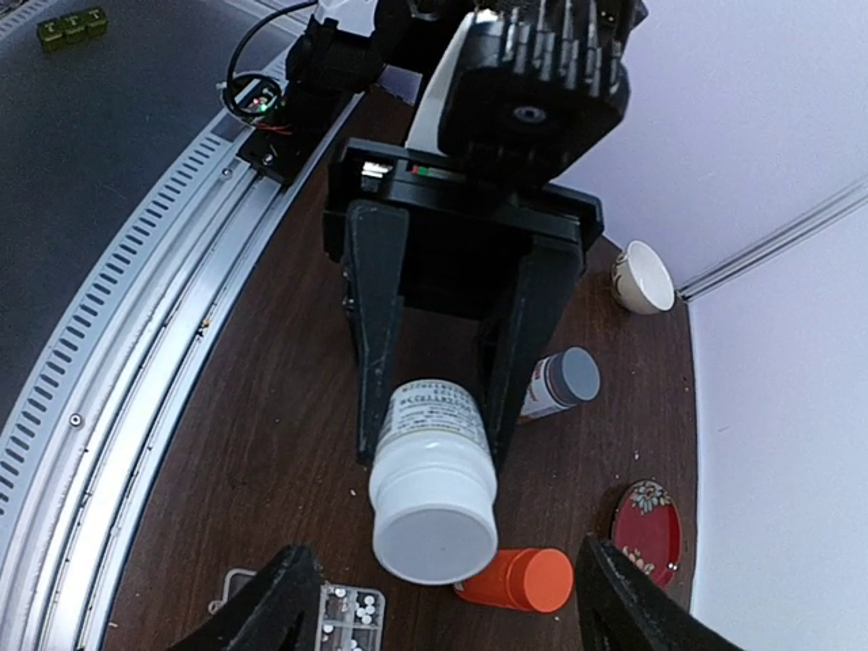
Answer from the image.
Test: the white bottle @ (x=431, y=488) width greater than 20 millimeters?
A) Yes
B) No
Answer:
A)
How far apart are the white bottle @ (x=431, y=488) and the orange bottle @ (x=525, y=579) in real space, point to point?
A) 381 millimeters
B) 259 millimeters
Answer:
B)
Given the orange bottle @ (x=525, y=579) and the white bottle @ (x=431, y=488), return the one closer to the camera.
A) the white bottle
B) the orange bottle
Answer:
A)
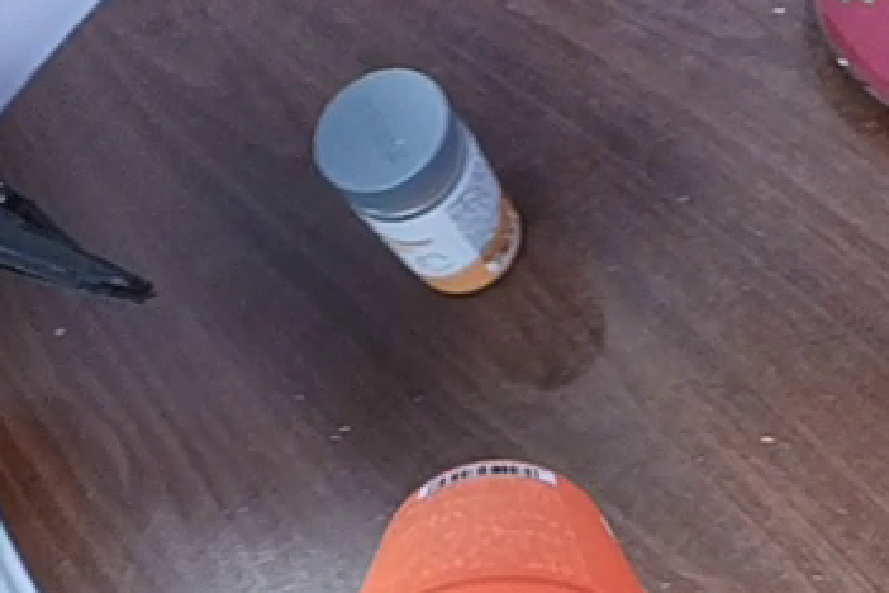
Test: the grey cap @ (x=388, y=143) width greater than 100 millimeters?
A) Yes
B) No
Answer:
B)
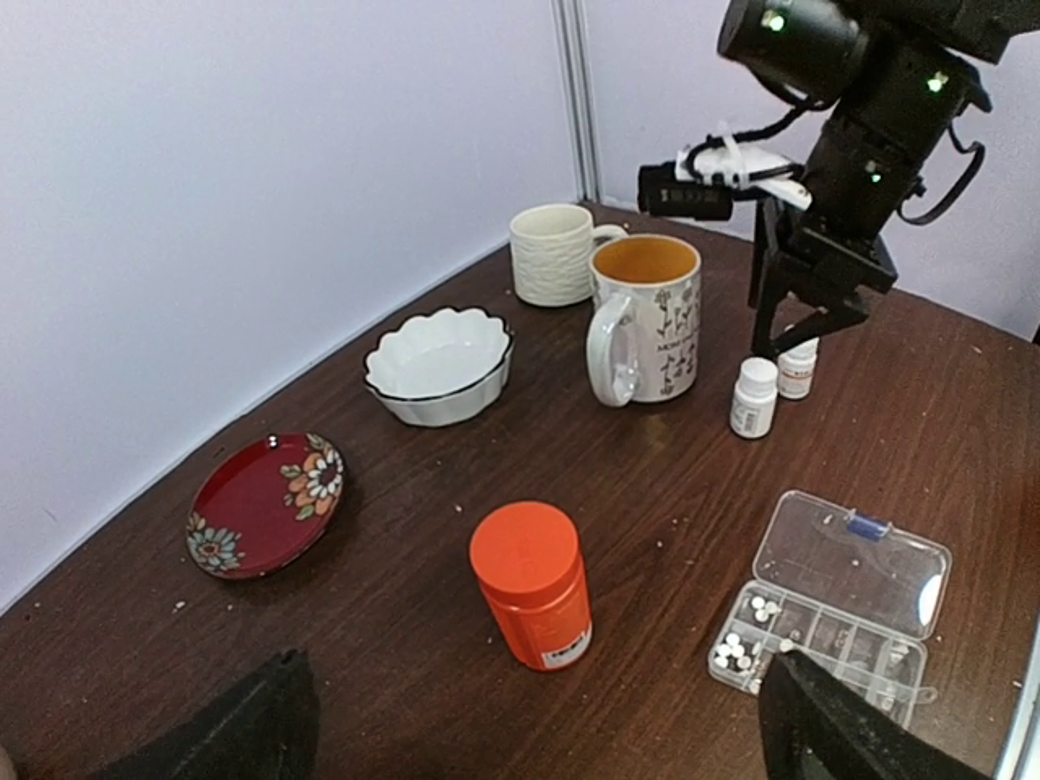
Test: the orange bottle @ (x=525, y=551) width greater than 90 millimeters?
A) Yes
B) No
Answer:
B)
